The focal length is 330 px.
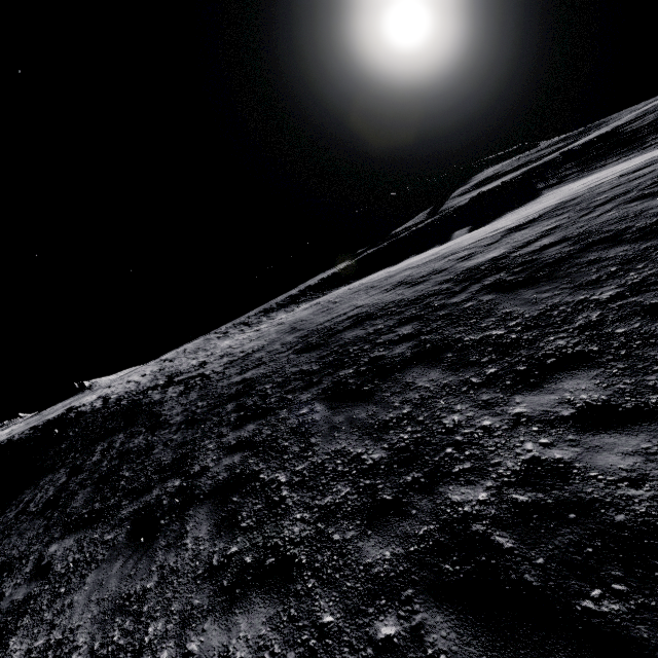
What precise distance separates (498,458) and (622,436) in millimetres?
1025

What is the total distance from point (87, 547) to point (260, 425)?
146 inches

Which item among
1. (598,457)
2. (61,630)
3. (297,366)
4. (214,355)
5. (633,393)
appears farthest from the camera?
(214,355)

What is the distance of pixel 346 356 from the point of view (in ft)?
26.0

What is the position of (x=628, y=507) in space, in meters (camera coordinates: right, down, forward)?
(2.16, 1.28, 2.37)

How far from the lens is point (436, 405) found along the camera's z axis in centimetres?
457

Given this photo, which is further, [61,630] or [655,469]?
[61,630]

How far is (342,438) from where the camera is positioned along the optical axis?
502 centimetres

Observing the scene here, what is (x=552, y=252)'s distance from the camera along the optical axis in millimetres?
7188

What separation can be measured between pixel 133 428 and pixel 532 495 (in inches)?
521

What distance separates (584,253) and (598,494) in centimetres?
549

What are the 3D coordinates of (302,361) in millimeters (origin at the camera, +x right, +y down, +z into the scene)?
(-740, 914, 9289)

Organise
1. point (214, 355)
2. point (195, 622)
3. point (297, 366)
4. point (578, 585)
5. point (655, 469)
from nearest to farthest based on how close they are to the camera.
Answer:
point (578, 585), point (655, 469), point (195, 622), point (297, 366), point (214, 355)

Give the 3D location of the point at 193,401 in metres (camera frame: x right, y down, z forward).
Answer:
(-4.67, 2.50, 11.37)

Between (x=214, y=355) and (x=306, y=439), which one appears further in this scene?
(x=214, y=355)

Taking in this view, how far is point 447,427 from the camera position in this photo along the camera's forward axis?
4.07 m

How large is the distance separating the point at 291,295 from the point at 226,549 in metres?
25.6

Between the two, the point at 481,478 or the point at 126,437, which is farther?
the point at 126,437

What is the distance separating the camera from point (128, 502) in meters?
6.90

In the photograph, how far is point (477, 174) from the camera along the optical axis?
240ft

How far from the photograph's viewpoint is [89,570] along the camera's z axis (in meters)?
5.35

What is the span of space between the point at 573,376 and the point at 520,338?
127 cm

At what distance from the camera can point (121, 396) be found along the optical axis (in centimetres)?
1859
